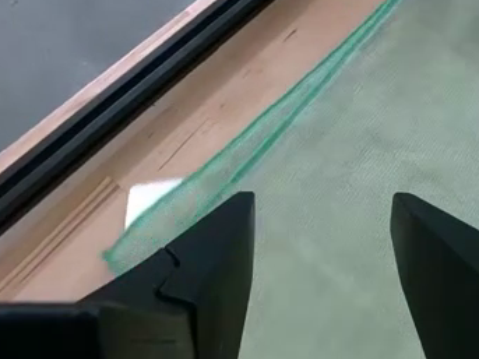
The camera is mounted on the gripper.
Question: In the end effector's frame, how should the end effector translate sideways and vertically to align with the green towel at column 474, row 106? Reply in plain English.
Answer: Move 12 cm to the right and 3 cm down.

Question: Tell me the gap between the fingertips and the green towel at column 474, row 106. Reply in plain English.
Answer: I estimate 24 cm.

